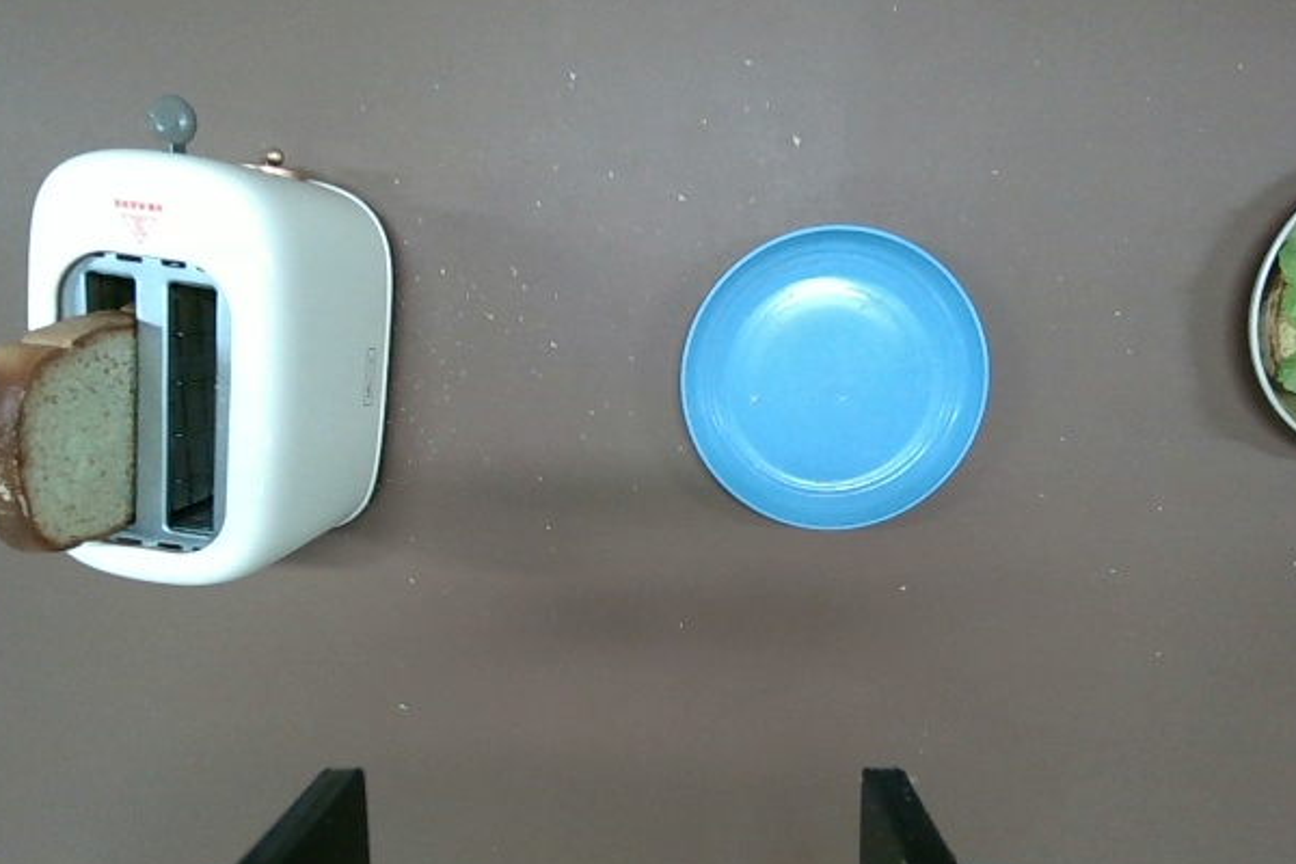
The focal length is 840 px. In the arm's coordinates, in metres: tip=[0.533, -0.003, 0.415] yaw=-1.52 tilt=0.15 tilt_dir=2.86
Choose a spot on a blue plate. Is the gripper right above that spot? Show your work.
Blue plate: pixel (839, 357)
Going straight down, the gripper lands at: (685, 424)
Error right in the picture ~ 0.102 m
Error up in the picture ~ 0.041 m
Picture right, in the arm's axes = (cos(yaw), sin(yaw)) = (cos(-1.52), sin(-1.52)) = (0.051, -0.999)
Picture up, in the arm's axes = (-sin(yaw), cos(yaw)) = (0.999, 0.051)
Move = error right * picture right + error up * picture up = 0.102 * (0.051, -0.999) + 0.041 * (0.999, 0.051) = (0.046, -0.100) m
Target = tip + move = (0.533, -0.003) + (0.046, -0.100) = (0.579, -0.103) m
Distance to move = sqrt(0.046**2 + (-0.100)**2) = 0.110 m
Lined up (within 0.02 m)? 0.110 >= 0.02, so no
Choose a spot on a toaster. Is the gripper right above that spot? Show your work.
Toaster: pixel (253, 271)
Going straight down, the gripper lands at: (685, 424)
Error right in the picture ~ -0.206 m
Error up in the picture ~ 0.103 m
Picture right, in the arm's axes = (cos(yaw), sin(yaw)) = (cos(-1.52), sin(-1.52)) = (0.051, -0.999)
Picture up, in the arm's axes = (-sin(yaw), cos(yaw)) = (0.999, 0.051)
Move = error right * picture right + error up * picture up = -0.206 * (0.051, -0.999) + 0.103 * (0.999, 0.051) = (0.092, 0.211) m
Target = tip + move = (0.533, -0.003) + (0.092, 0.211) = (0.625, 0.208) m
Distance to move = sqrt(0.092**2 + 0.211**2) = 0.230 m
Lined up (within 0.02 m)? 0.230 >= 0.02, so no
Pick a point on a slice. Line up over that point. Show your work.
Slice: pixel (55, 394)
Going straight down, the gripper lands at: (685, 424)
Error right in the picture ~ -0.274 m
Error up in the picture ~ 0.050 m
Picture right, in the arm's axes = (cos(yaw), sin(yaw)) = (cos(-1.52), sin(-1.52)) = (0.051, -0.999)
Picture up, in the arm's axes = (-sin(yaw), cos(yaw)) = (0.999, 0.051)
Move = error right * picture right + error up * picture up = -0.274 * (0.051, -0.999) + 0.050 * (0.999, 0.051) = (0.036, 0.276) m
Target = tip + move = (0.533, -0.003) + (0.036, 0.276) = (0.569, 0.273) m
Distance to move = sqrt(0.036**2 + 0.276**2) = 0.278 m
Already lined up (within 0.02 m)? 0.278 >= 0.02, so no
